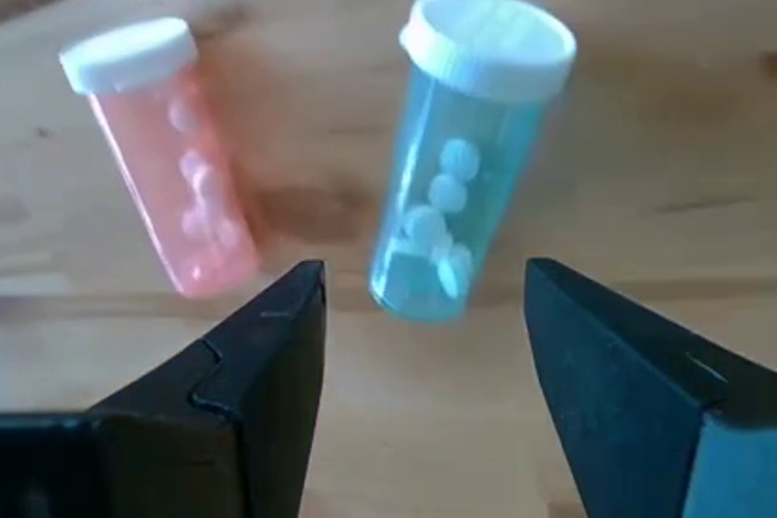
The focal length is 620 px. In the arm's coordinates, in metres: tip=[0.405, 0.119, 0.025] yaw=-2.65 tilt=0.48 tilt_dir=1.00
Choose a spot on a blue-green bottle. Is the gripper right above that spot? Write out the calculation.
Blue-green bottle: at (458, 161)
Where the gripper would land: (456, 246)
Gap right in the picture: about 0.000 m
Gap up in the picture: about 0.018 m
Picture right, in the arm's axes = (cos(yaw), sin(yaw)) = (cos(-2.65), sin(-2.65)) = (-0.882, -0.472)
Picture up, in the arm's axes = (-sin(yaw), cos(yaw)) = (0.472, -0.882)
Move = gap right * picture right + gap up * picture up = 0.000 * (-0.882, -0.472) + 0.018 * (0.472, -0.882) = (0.008, -0.016) m
Target = tip + move = (0.405, 0.119) + (0.008, -0.016) = (0.413, 0.103) m
Length of the move = sqrt(0.008^2 + (-0.016)^2) = 0.018 m
Lined up (within 0.02 m)? 0.018 < 0.02, so yes
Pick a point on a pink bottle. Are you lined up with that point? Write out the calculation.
Pink bottle: at (163, 154)
Where the gripper would land: (456, 246)
Gap right in the picture: about -0.071 m
Gap up in the picture: about 0.002 m
Picture right, in the arm's axes = (cos(yaw), sin(yaw)) = (cos(-2.65), sin(-2.65)) = (-0.882, -0.472)
Picture up, in the arm's axes = (-sin(yaw), cos(yaw)) = (0.472, -0.882)
Move = gap right * picture right + gap up * picture up = -0.071 * (-0.882, -0.472) + 0.002 * (0.472, -0.882) = (0.064, 0.032) m
Target = tip + move = (0.405, 0.119) + (0.064, 0.032) = (0.469, 0.151) m
Length of the move = sqrt(0.064^2 + 0.032^2) = 0.072 m
Lined up (within 0.02 m)? 0.072 >= 0.02, so no
